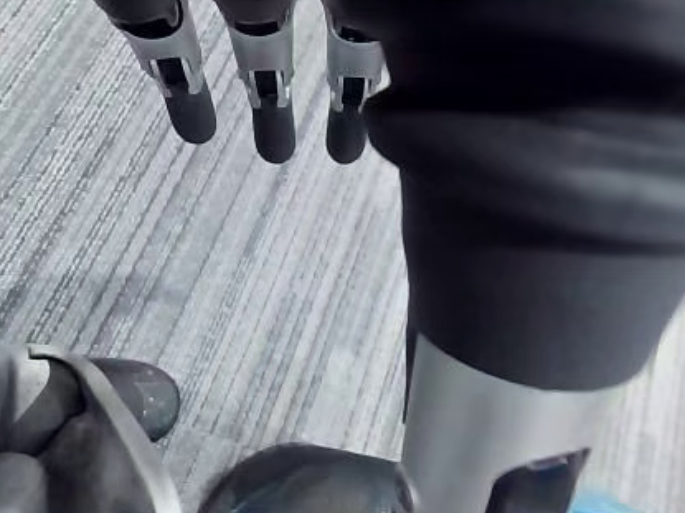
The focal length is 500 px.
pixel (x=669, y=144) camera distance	0.055 m.
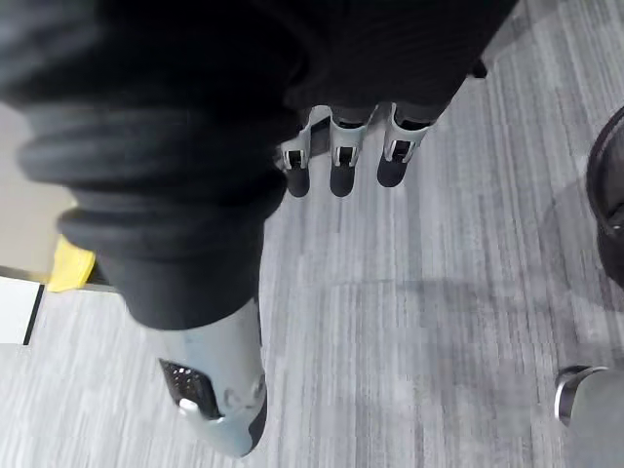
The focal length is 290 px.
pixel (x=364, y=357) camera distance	0.619 m.
